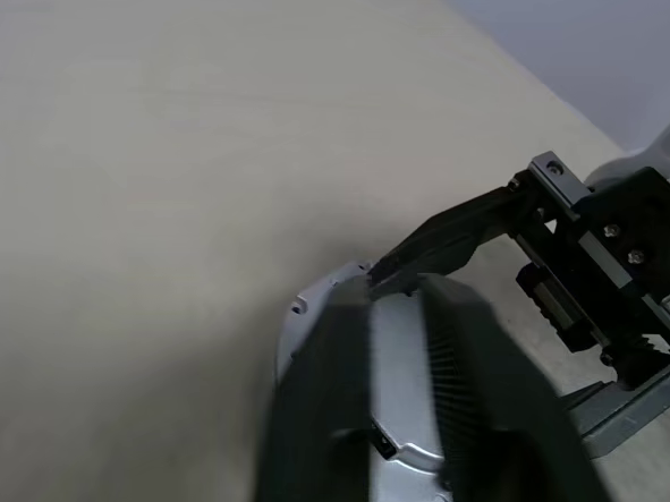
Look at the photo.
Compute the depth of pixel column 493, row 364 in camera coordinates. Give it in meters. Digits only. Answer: 0.066
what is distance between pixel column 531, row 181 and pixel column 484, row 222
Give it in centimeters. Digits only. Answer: 2.2
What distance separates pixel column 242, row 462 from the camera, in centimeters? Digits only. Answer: 13.7
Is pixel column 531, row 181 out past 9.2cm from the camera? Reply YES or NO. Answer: YES.
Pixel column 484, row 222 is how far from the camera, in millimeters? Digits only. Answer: 153
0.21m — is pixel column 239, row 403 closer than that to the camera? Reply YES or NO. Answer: YES.
